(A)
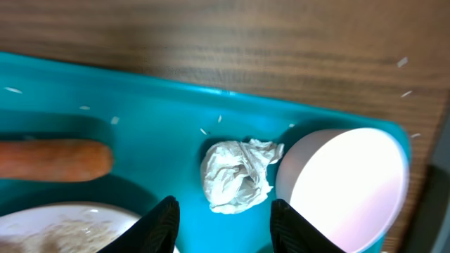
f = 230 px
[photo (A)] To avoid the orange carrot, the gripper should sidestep right.
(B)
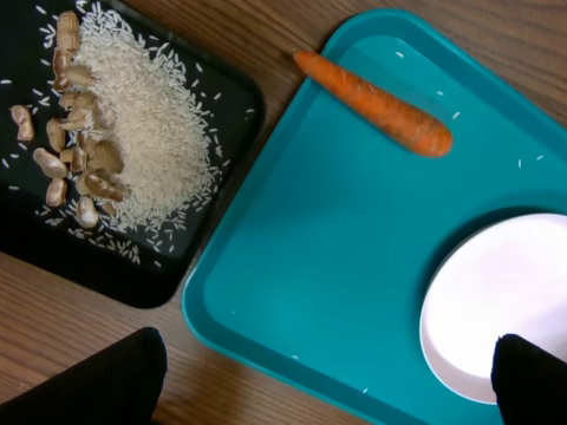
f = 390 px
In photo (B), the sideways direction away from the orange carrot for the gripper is left.
